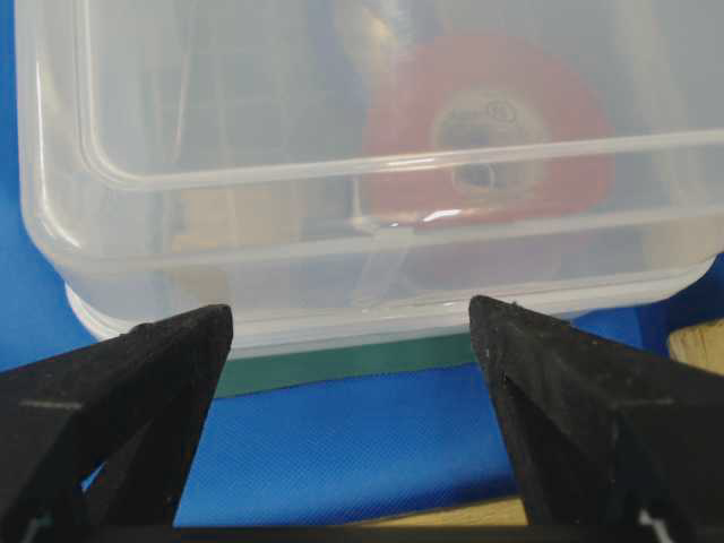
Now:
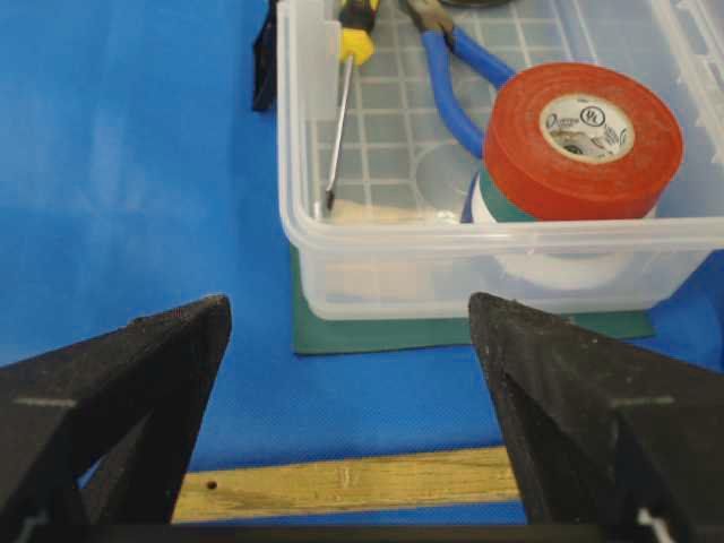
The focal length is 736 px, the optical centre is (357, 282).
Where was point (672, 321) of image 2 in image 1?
hidden
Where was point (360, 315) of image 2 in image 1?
hidden
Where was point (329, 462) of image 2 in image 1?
out of view
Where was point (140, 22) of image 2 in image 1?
out of view
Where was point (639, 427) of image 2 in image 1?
on the gripper
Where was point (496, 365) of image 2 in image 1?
on the gripper
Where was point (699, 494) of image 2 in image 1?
on the gripper
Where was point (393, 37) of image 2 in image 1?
out of view
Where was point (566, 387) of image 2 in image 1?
on the gripper
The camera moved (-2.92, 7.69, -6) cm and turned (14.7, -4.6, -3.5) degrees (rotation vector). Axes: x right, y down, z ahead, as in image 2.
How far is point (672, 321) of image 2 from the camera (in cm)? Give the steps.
Same point in image 1: hidden, so can't triangulate
Depth ≈ 33.2 cm
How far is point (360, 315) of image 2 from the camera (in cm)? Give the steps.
Same point in image 1: hidden, so can't triangulate
Depth ≈ 31.9 cm
